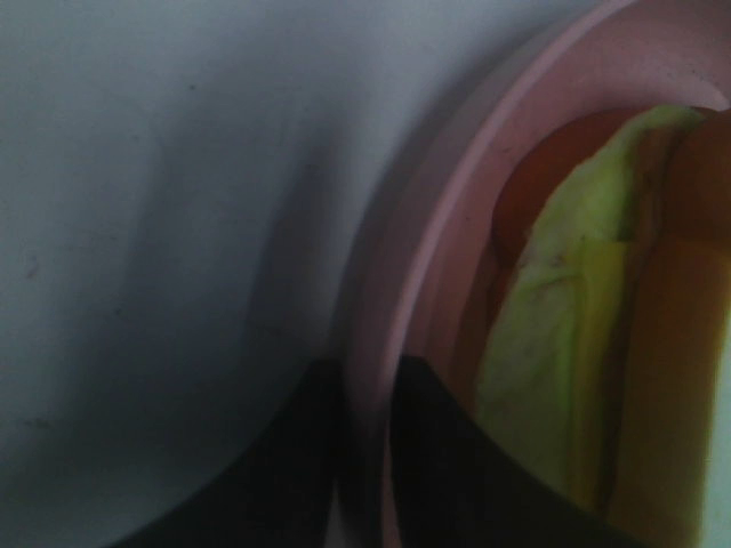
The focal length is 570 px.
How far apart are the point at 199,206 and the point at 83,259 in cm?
2.2

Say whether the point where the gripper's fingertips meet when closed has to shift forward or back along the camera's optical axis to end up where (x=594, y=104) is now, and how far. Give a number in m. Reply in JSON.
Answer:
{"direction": "forward", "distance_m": 0.021}

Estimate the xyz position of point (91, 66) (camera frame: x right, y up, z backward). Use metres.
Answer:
(-0.046, 0.031, -0.097)

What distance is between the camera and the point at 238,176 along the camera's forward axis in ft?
0.368

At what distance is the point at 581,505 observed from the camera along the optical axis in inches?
5.11

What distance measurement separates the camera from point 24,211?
0.094 meters

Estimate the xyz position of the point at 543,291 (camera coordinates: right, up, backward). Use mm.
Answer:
(39, -9, -127)

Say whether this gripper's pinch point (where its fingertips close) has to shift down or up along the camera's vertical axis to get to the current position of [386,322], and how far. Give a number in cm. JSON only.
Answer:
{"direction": "up", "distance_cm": 1.9}

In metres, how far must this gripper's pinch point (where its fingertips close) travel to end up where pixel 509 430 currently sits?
0.035

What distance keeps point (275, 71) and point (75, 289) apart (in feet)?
0.181

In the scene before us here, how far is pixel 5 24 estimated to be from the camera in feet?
0.295

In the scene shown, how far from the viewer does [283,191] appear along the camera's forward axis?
0.118 meters

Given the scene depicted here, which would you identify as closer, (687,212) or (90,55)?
(90,55)

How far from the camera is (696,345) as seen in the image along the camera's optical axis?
0.117 meters

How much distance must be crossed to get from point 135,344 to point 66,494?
0.092 feet

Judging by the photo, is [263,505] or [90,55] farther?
[90,55]

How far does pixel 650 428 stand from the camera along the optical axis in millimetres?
124

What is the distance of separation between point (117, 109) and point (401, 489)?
84 mm

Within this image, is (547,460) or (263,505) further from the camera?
(547,460)

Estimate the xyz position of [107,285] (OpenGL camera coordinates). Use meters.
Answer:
(-0.045, -0.006, -0.101)

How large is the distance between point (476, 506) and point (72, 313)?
0.073 m

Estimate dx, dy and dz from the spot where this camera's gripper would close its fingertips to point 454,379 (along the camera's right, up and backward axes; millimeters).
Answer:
(20, 2, -12)

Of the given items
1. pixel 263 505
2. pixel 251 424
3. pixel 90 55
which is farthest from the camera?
pixel 251 424

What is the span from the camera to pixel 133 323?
0.342ft

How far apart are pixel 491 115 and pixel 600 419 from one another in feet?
0.244

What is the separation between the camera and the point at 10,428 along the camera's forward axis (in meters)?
0.095

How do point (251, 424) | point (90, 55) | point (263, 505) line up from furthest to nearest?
point (251, 424)
point (90, 55)
point (263, 505)
